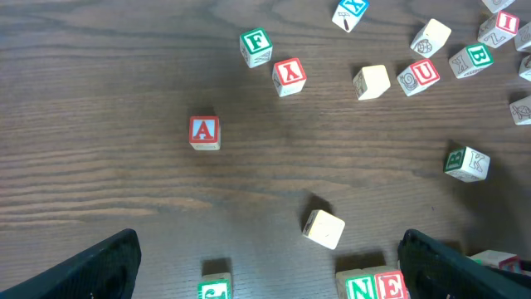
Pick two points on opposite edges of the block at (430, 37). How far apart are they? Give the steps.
Actual size ≈ 3.4 cm
Opposite edges: (420, 31), (442, 46)
Size in the image = √((442 - 420)² + (46 - 31)²) = 27 px
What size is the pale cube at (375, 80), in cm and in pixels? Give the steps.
Actual size ≈ 3.9 cm
Opposite edges: (355, 86), (388, 77)
Size in the image = √((388 - 355)² + (86 - 77)²) = 34 px
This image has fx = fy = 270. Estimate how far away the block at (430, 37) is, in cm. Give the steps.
Depth = focal length · actual size / size in the image = 270 · 3.4 / 27 = 34.0 cm
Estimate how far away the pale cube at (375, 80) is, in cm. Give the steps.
Depth = focal length · actual size / size in the image = 270 · 3.9 / 34 = 31.0 cm
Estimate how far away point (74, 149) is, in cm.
29.9
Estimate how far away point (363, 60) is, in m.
0.36
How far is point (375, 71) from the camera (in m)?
0.32
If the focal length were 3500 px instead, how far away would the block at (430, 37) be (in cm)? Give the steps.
Depth = focal length · actual size / size in the image = 3500 · 3.4 / 27 = 440.7 cm
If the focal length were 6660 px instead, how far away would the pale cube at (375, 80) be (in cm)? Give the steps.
Depth = focal length · actual size / size in the image = 6660 · 3.9 / 34 = 763.9 cm
